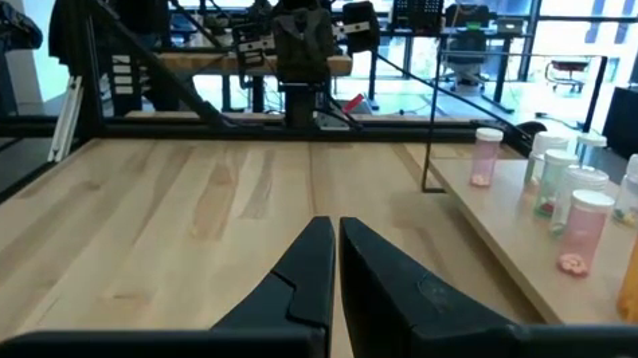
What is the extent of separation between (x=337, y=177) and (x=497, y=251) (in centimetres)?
28.0

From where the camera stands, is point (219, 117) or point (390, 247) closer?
point (390, 247)

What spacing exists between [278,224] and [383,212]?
0.412 ft

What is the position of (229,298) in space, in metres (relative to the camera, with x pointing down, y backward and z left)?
(0.099, -0.361, 0.075)

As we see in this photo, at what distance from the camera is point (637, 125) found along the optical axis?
10.280 ft

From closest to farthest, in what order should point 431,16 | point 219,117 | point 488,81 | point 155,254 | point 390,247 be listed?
point 390,247 < point 155,254 < point 219,117 < point 431,16 < point 488,81

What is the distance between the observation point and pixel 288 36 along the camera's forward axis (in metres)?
0.539

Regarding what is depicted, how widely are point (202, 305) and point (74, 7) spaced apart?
0.585 metres

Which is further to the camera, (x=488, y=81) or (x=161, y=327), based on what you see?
(x=488, y=81)

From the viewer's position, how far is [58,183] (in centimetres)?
57.1

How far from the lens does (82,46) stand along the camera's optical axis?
70.2cm

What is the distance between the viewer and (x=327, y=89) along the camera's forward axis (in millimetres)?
789

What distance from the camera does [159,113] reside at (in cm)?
85.6

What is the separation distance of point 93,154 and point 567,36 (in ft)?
13.969

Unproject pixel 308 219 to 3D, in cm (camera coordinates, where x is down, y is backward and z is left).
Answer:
(4.6, -49.7, 1.3)

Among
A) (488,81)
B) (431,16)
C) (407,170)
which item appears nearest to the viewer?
(407,170)

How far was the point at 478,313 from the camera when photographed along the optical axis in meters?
0.062

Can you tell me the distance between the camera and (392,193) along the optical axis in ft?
1.855

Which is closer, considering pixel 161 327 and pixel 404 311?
pixel 404 311

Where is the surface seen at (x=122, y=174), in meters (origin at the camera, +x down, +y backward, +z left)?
(-0.006, -0.602, 0.278)

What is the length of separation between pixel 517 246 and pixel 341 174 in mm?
295

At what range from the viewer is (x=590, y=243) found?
1.090 ft

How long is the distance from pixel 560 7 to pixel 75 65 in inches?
165.20
